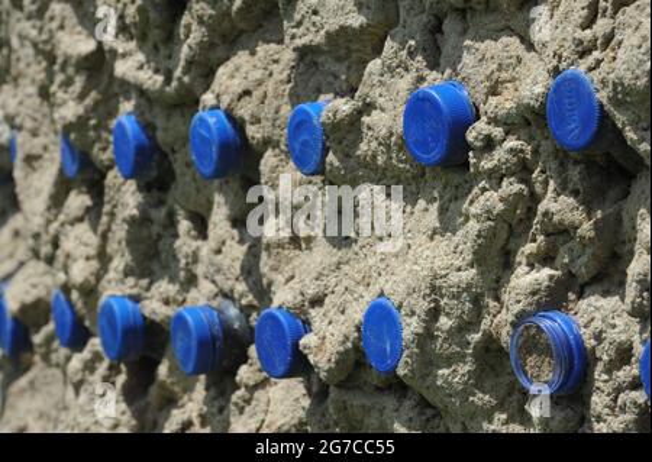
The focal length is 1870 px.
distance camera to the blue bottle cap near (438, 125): 65.6 cm
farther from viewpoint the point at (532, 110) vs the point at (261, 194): the point at (261, 194)
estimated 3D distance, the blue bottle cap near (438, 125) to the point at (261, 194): 14.5 cm
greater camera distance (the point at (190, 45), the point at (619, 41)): the point at (190, 45)
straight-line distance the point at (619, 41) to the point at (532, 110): 4.7 cm
